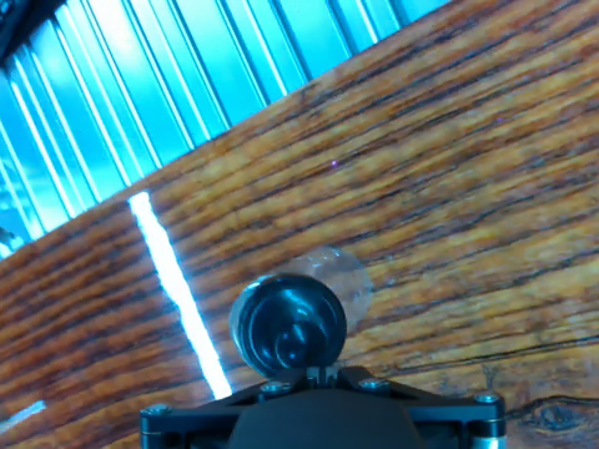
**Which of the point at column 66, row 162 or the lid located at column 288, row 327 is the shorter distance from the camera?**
the lid located at column 288, row 327

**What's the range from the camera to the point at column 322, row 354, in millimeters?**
273 millimeters

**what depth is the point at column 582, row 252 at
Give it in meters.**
0.351 meters

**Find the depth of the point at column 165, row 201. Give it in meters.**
0.496 meters

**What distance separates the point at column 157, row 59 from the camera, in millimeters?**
474 millimeters

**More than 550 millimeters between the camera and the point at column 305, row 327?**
no

